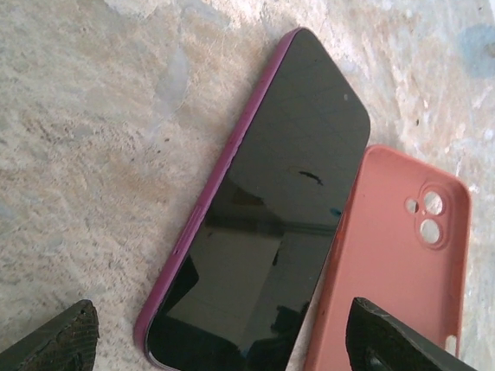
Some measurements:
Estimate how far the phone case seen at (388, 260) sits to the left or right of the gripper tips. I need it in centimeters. 9.2 centimeters to the right.
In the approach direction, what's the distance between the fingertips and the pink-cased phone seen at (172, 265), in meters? 0.018 meters.
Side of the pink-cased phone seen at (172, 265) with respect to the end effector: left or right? Left.
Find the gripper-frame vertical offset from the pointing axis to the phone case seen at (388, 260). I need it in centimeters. 4.1 centimeters down.
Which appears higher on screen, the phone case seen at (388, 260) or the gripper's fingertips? The phone case seen at (388, 260).
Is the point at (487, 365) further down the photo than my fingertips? Yes.
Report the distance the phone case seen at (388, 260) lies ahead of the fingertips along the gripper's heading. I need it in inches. 3.2 inches.
